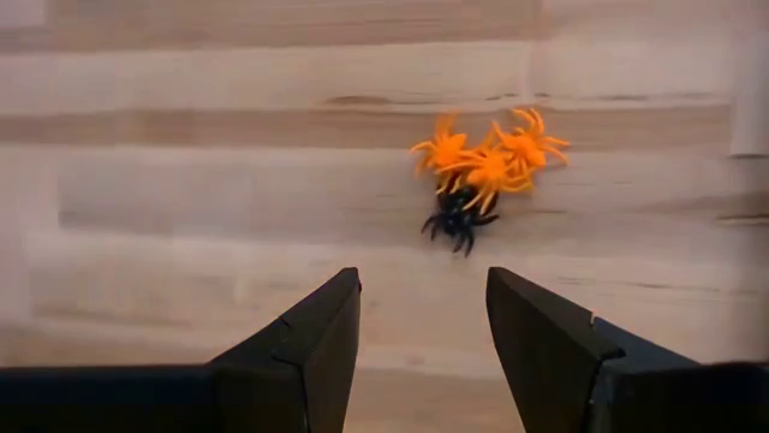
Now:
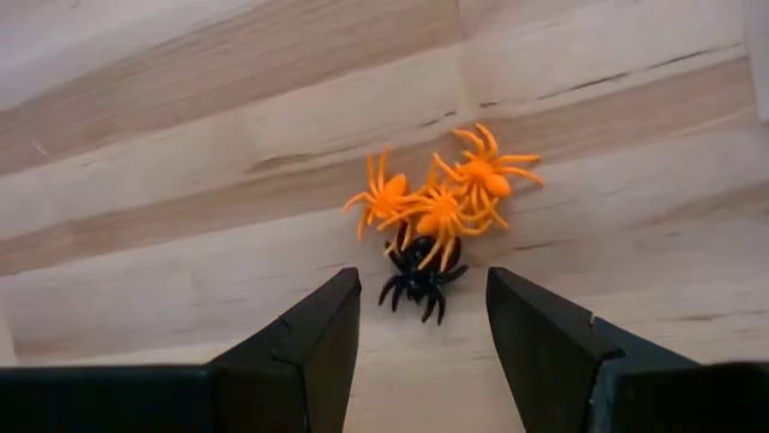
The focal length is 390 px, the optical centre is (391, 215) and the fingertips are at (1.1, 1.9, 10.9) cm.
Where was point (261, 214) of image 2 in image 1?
[333, 141]
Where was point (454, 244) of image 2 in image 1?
[493, 196]
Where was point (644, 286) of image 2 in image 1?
[622, 257]
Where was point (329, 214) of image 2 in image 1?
[395, 152]
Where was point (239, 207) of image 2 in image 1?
[315, 131]
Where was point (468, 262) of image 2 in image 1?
[499, 213]
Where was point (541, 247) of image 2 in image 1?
[554, 213]
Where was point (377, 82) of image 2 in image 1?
[459, 55]
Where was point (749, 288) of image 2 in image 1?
[691, 270]
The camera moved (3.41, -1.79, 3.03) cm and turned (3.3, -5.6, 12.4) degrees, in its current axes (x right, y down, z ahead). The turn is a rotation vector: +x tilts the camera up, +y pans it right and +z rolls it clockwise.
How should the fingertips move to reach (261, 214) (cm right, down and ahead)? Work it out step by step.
In image 1: (333, 141)
Lens distortion: small
Without the rotation = (333, 141) rotated by (-3.3, 5.6, -12.4) degrees = (360, 174)
Shift in x = 360 - 261 = 99 px
Pixels from centre = 360 - 391 = -31 px
Depth = (focal length × move right - pixels from centre × move ahead) / shift = (390 × 3.41 - (-31) × 3.03) / 99 = (1329.9 - (-93.93)) / 99 = 1423.83 / 99 = 14.4 cm
Right of the camera = (x - centre x) × depth / focal length = (261 - 391) × 14.4 / 390 = -4.8 cm
Down from the camera = (y - centre y) × depth / focal length = (214 - 215) × 14.4 / 390 = 0.0 cm
From the fingertips = (right, down, depth) - fingertips = (-4.8, 0.0, 14.4) - (1.1, 1.9, 10.9) = (-5.9, -1.9, 3.5) cm
Between the fingers? no
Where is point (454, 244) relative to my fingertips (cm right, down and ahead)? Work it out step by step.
In image 1: (493, 196)
Lens distortion: small
Without the rotation = (493, 196) rotated by (-3.3, 5.6, -12.4) degrees = (530, 192)
Shift in x = 530 - 454 = 76 px
Pixels from centre = 530 - 391 = 139 px
Depth = (focal length × move right - pixels from centre × move ahead) / shift = (390 × 3.41 - 139 × 3.03) / 76 = (1329.9 - 421.17) / 76 = 908.73 / 76 = 12.0 cm
Right of the camera = (x - centre x) × depth / focal length = (454 - 391) × 12.0 / 390 = 1.9 cm
Down from the camera = (y - centre y) × depth / focal length = (244 - 215) × 12.0 / 390 = 0.9 cm
From the fingertips = (right, down, depth) - fingertips = (1.9, 0.9, 12.0) - (1.1, 1.9, 10.9) = (0.8, -1.0, 1.1) cm
Between the fingers? maybe
